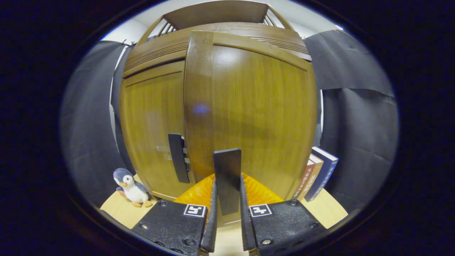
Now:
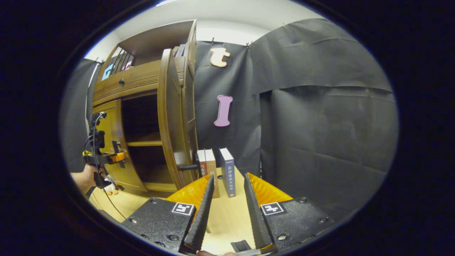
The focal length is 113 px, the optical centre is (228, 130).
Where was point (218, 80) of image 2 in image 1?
hidden
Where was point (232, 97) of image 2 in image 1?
hidden
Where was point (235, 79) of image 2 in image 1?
hidden
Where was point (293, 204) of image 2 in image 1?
on the gripper
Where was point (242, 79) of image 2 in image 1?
hidden
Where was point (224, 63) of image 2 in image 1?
hidden
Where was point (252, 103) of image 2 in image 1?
hidden
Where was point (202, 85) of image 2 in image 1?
hidden
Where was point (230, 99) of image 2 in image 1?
hidden
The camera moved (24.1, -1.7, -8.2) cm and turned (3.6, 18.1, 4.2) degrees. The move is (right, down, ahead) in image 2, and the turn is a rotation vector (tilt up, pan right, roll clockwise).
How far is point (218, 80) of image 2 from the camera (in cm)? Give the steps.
In image 1: hidden, so can't triangulate
Depth: about 81.2 cm
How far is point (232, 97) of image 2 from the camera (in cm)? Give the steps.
In image 1: hidden, so can't triangulate
Depth: about 86.5 cm
